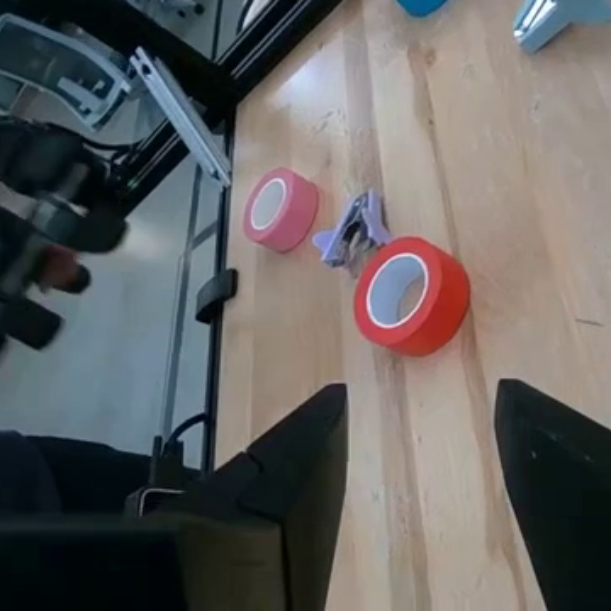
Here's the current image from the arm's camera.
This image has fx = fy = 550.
How far laterally do the gripper fingers have to travel to be aligned with the pink roll at x=284, y=201?
Answer: Left by 7.2 cm
How long is a straight line from the fingertips to the red tape roll at x=416, y=330?
Answer: Roughly 16.6 cm
How far ahead of the fingertips is the pink roll at x=284, y=201, measured along the gripper's pointing direction?
Answer: Roughly 31.1 cm
